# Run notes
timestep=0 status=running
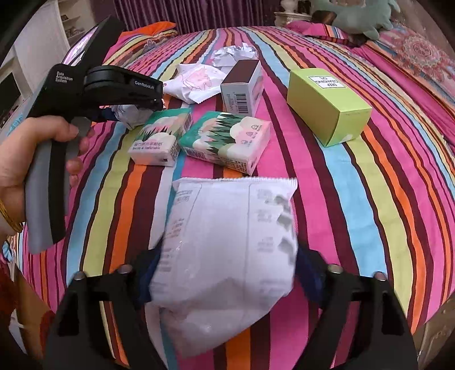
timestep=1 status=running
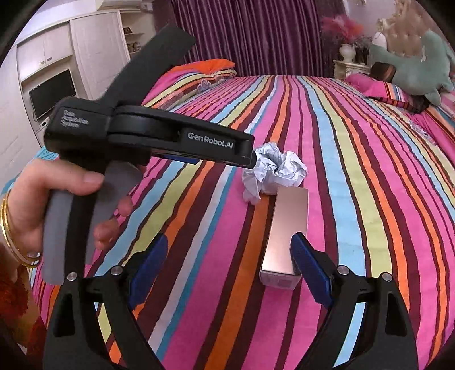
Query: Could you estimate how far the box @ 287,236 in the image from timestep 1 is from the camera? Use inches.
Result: 4.9 inches.
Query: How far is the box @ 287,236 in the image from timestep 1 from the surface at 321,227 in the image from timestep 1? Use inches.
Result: 3.0 inches.
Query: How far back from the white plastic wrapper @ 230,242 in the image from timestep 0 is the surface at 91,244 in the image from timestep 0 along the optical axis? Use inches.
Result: 1.7 inches.
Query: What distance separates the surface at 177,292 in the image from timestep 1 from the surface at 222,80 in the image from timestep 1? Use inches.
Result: 49.2 inches.
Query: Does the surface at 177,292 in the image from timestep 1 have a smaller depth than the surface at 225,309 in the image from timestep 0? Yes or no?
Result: No.
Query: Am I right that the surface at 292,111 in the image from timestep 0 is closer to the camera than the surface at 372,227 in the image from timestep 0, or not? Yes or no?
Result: No.
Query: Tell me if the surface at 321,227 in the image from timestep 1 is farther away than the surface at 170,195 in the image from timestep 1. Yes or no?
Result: No.
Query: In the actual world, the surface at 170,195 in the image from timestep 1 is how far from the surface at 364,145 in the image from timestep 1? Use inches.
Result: 14.9 inches.
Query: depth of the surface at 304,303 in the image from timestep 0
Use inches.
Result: 3.6 inches.
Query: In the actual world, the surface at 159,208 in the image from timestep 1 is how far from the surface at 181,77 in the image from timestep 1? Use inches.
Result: 29.5 inches.
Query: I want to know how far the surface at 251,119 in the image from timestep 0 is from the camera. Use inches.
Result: 6.2 inches.
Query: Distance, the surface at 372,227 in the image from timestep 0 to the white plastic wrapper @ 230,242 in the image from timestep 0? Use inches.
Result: 4.9 inches.
